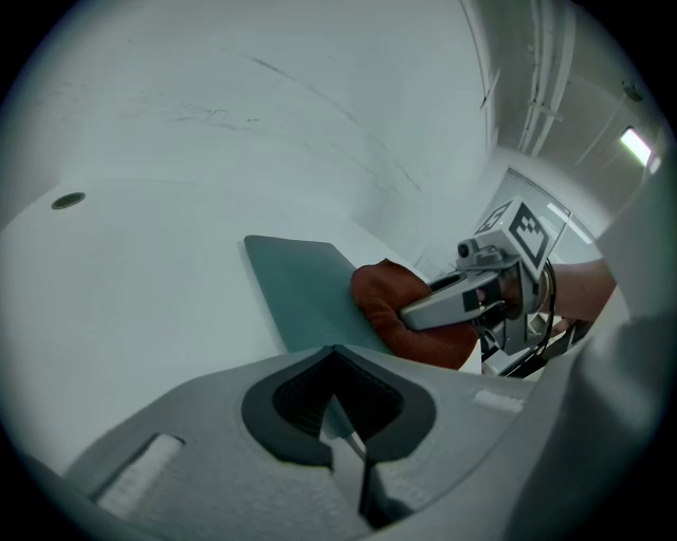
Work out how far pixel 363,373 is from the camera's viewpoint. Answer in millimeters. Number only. 75
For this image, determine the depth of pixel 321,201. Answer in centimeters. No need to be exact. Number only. 51
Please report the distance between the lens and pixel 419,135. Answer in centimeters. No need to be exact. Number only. 56
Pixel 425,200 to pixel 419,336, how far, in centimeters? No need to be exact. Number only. 115
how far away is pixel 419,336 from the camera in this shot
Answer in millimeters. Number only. 134
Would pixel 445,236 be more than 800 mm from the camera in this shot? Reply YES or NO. YES.
